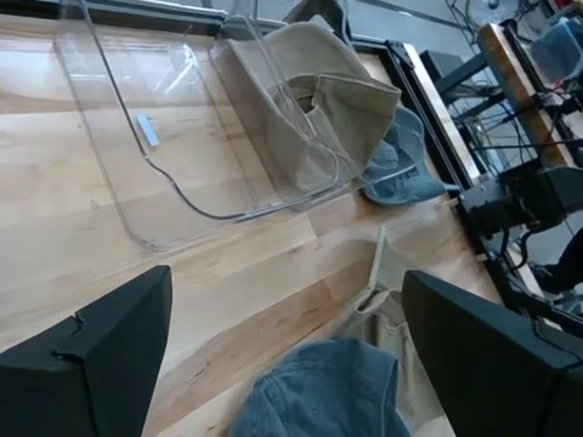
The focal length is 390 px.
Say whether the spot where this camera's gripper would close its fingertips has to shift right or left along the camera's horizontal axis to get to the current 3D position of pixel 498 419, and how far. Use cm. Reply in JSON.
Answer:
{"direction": "right", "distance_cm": 3.5}

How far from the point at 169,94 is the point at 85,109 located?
0.095 meters

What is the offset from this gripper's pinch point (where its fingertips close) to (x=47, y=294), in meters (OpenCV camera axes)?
(-0.176, 0.034, 0.157)

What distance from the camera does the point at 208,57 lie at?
46.9cm

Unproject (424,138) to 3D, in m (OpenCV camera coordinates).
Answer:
(0.249, -0.150, 0.760)

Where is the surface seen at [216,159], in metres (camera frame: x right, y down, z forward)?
(-0.081, -0.063, 0.417)

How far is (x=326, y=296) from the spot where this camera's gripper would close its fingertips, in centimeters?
34.4

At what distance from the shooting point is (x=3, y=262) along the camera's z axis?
256mm

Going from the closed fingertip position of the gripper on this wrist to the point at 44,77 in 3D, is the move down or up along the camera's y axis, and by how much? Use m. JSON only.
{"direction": "up", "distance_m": 0.143}

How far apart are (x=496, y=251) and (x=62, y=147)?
697 millimetres

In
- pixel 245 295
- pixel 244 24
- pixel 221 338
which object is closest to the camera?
pixel 221 338

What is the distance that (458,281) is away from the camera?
649 millimetres

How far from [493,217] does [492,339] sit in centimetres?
69.7

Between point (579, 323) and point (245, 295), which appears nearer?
point (245, 295)

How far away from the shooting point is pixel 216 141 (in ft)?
1.400

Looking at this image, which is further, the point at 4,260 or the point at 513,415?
the point at 4,260

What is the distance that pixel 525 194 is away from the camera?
0.650 m

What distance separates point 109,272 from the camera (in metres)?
0.301

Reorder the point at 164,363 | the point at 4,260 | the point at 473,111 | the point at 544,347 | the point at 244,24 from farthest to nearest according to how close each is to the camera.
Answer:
1. the point at 473,111
2. the point at 244,24
3. the point at 164,363
4. the point at 4,260
5. the point at 544,347

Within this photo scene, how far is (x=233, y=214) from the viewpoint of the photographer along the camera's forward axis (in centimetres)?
40.4

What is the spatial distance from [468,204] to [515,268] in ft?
0.469

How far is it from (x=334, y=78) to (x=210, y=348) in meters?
0.350

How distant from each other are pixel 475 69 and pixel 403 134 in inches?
48.04

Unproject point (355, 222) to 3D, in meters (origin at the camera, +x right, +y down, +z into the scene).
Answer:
(0.084, 0.006, 0.532)

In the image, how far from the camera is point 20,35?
325 millimetres

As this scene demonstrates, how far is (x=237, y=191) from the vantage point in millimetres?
420

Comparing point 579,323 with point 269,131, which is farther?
point 579,323
